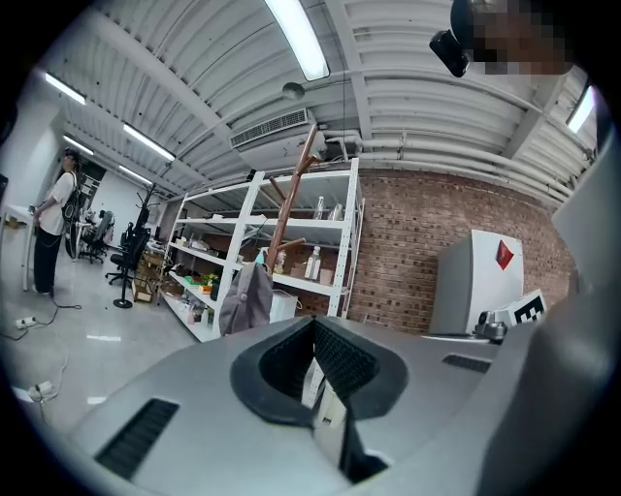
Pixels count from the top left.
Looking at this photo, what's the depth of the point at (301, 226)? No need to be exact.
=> Approx. 102 cm
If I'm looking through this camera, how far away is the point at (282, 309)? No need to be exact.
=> Approx. 102 cm
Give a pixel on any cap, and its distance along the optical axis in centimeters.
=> (247, 300), 30 cm
